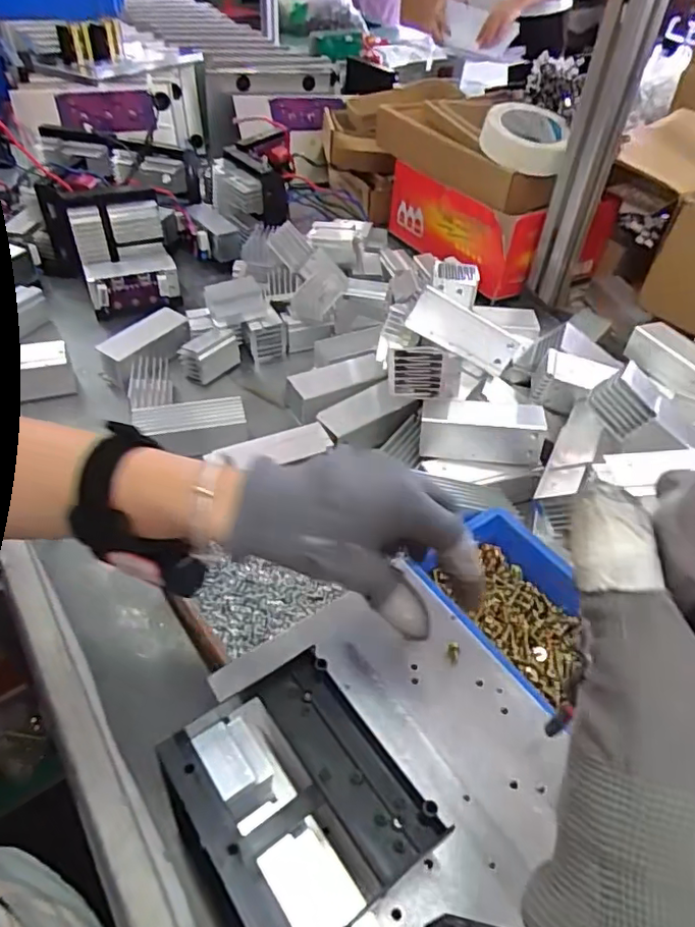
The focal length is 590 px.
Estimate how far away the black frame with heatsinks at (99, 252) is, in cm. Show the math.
Opposite edges: (44, 229), (177, 229)
True span ≈ 15.8 cm
Span in the image = 177 - 44 = 133 px
Distance = focal length × true span / span in the image = 590 × 15.8 / 133 = 70.1 cm
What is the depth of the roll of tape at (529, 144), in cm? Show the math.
Opposite edges: (482, 127), (565, 151)
True span ≈ 10.4 cm
Span in the image = √((565 - 482)² + (151 - 127)²) = 86 px
Distance = focal length × true span / span in the image = 590 × 10.4 / 86 = 71.3 cm
